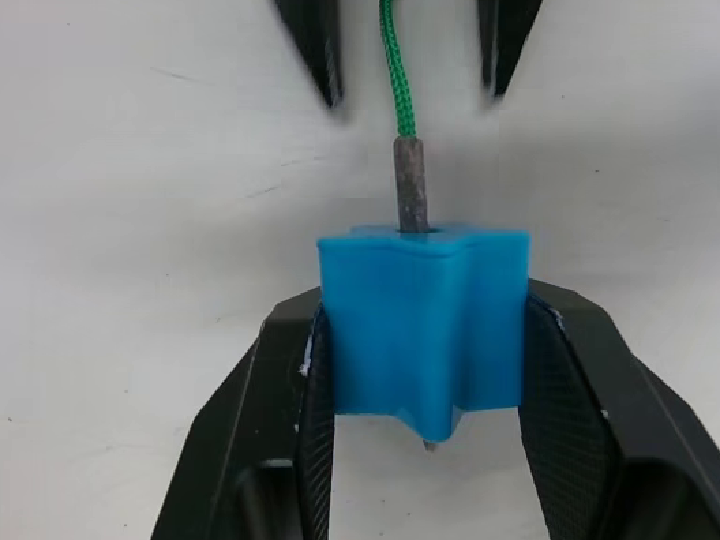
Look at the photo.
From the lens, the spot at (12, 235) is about 0.101m away.
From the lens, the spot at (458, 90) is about 0.098m away.
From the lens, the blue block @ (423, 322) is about 0.077m away.
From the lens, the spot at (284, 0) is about 0.092m away.
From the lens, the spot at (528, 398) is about 0.082m away.
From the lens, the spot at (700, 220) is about 0.100m away.
